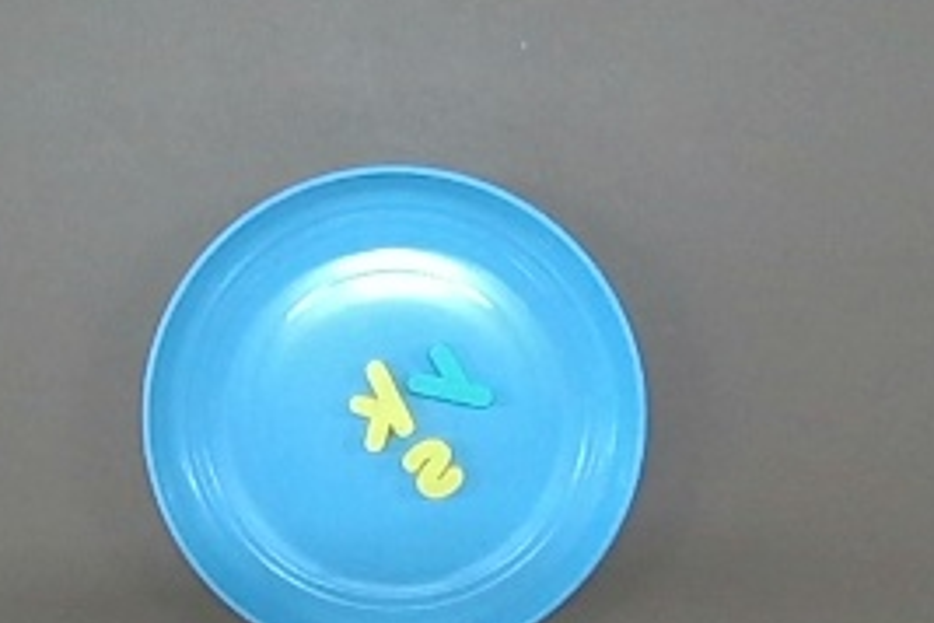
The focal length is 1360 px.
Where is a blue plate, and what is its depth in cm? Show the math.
Location: (390, 369)
Endpoints: (145, 416), (645, 416)
Apparent span = 645 - 145 = 500 px
Physical span ≈ 19.7 cm
Distance from the camera = focal length · physical span / apparent span = 1360 · 19.7 / 500 = 53.6 cm
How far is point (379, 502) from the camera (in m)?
0.55
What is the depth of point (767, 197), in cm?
55.5
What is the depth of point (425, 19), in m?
0.55
